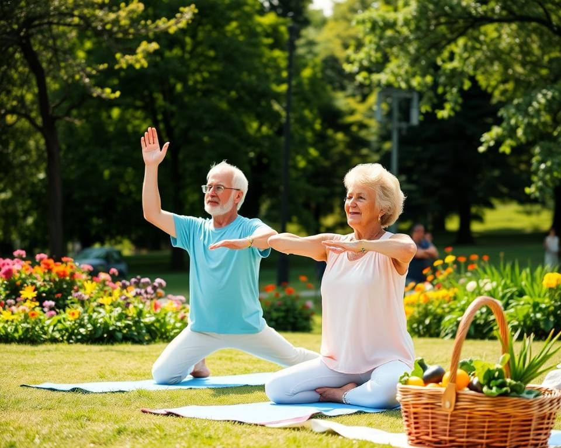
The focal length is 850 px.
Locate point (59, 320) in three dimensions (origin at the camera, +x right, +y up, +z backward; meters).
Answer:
(-2.66, -1.16, -10.19)

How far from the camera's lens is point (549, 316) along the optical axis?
1034cm

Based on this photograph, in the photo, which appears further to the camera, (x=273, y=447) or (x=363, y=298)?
(x=363, y=298)

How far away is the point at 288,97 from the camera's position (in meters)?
20.2

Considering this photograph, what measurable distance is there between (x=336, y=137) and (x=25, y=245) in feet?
53.6

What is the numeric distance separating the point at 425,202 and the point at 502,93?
17.2 metres

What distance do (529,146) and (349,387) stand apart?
33282 millimetres

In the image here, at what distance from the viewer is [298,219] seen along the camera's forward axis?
3575 cm

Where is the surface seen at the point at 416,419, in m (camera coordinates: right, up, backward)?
(0.76, -1.08, -4.69)

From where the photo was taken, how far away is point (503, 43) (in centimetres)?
1856

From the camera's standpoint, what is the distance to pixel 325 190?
37375mm

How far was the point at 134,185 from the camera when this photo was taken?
113ft

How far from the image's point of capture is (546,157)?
608 inches

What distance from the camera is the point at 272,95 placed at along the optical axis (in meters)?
32.6

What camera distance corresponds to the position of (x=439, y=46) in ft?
60.2

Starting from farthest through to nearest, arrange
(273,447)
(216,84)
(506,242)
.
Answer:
(506,242) → (216,84) → (273,447)

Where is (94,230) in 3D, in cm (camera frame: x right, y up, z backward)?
(-812, -29, -3691)

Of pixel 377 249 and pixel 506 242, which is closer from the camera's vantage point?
pixel 377 249

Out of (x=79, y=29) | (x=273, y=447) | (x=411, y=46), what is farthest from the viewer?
(x=411, y=46)

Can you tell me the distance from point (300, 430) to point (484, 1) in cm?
1451

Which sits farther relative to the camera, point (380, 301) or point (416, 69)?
point (416, 69)

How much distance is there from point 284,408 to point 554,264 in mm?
20664

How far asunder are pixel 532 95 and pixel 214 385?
1127cm
